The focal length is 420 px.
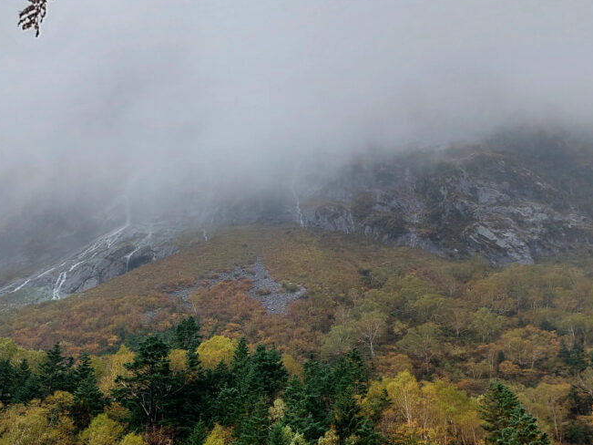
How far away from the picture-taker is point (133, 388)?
43.9m

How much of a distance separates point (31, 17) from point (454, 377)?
80.4m

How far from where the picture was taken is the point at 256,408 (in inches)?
1516

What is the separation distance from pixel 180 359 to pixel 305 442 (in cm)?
2424

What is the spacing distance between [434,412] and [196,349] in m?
34.0

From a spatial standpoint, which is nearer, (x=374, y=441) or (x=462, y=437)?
(x=374, y=441)

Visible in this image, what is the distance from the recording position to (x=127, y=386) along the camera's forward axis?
44.4 m

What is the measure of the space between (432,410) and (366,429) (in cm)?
1444

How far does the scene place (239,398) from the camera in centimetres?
4407

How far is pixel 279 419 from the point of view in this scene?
132ft

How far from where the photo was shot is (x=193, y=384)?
50102mm

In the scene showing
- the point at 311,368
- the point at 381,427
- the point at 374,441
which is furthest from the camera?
the point at 311,368

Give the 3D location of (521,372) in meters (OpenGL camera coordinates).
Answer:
(38.11, -26.37, -76.84)

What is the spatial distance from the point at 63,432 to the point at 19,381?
12951mm

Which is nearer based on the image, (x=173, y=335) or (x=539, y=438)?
(x=539, y=438)

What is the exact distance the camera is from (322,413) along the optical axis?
41.8 metres

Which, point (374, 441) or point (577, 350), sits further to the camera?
point (577, 350)

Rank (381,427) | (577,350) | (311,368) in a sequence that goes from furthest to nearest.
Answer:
(577,350), (311,368), (381,427)

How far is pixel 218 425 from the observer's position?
40525mm

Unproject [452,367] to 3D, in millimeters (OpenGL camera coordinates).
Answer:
(26964, -26217, -77377)

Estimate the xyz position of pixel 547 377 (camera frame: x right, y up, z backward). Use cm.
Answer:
(4095, -2610, -7432)

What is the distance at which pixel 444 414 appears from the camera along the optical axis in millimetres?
48948

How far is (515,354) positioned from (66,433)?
7759cm
